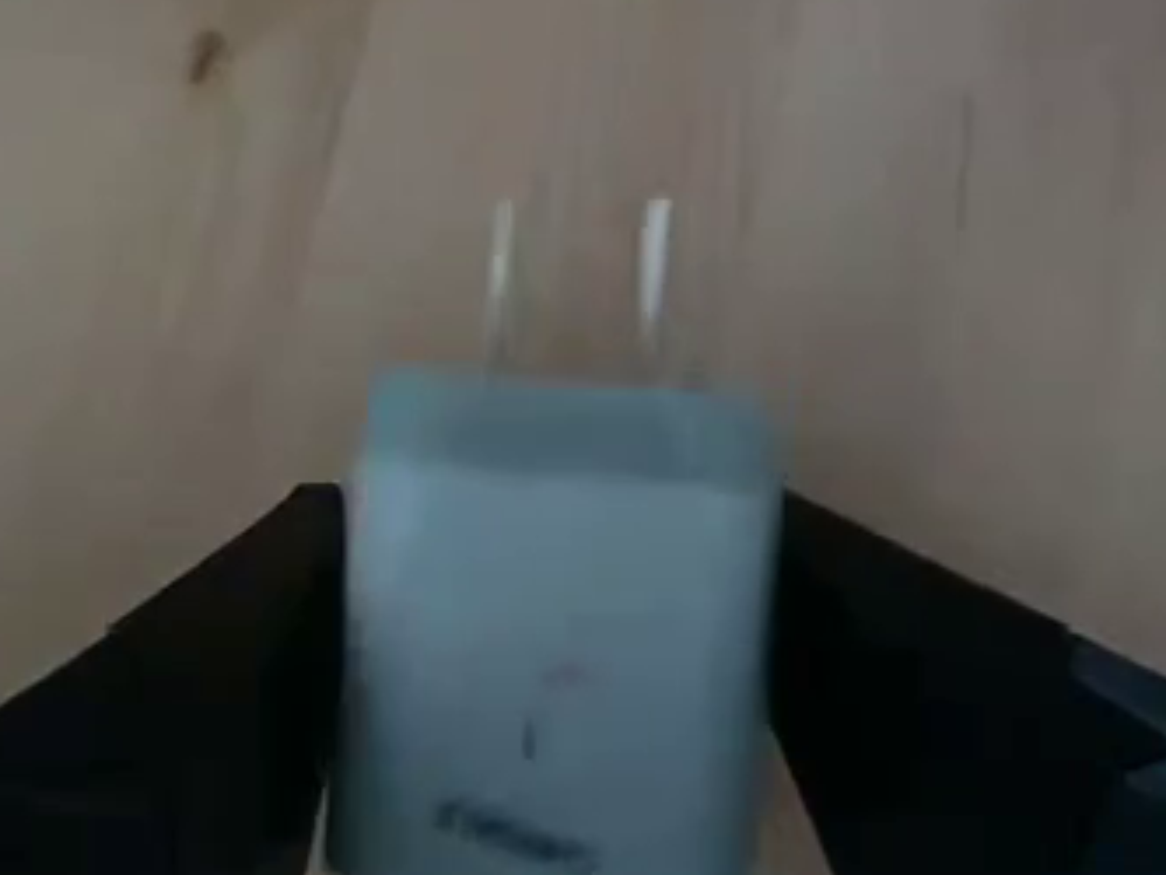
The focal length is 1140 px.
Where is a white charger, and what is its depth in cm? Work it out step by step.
Pixel: (554, 642)
Edges: (347, 644), (759, 673)
Span in the image = sqrt((759 - 347)^2 + (673 - 644)^2) = 413 px
Physical span: about 3.0 cm
Distance from the camera = focal length * physical span / span in the image = 1140 * 3.0 / 413 = 8.3 cm
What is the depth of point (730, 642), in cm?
8.0
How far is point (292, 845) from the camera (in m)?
0.082
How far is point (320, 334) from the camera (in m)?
0.114
